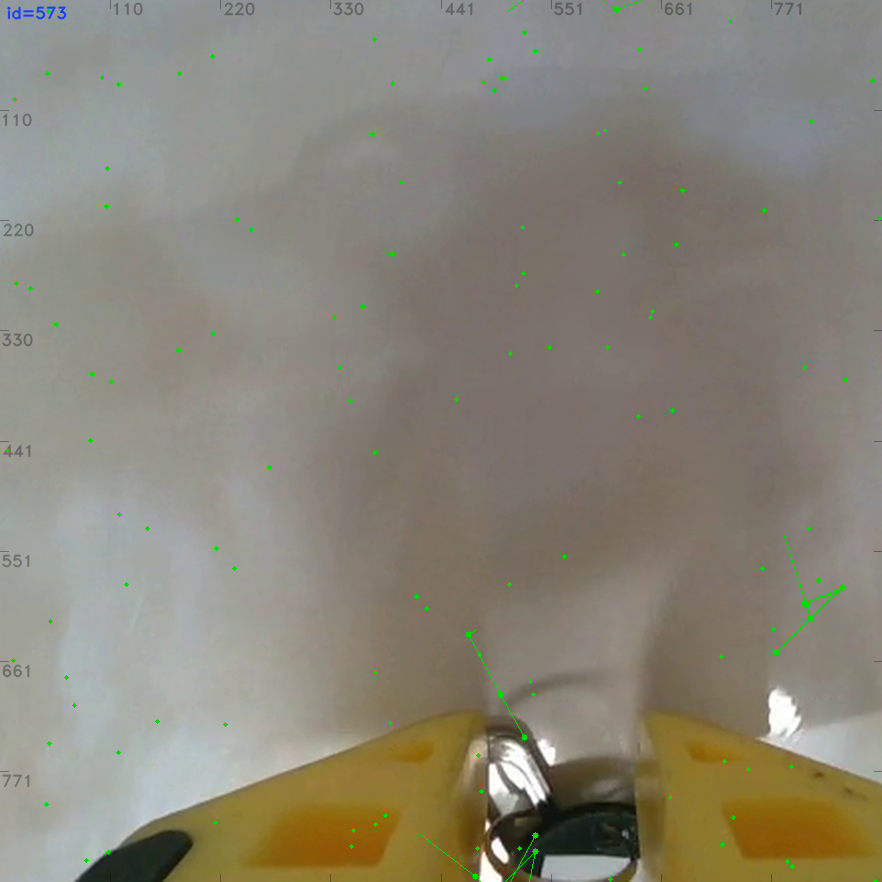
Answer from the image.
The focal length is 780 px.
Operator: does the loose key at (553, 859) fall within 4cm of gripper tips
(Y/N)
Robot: Y.
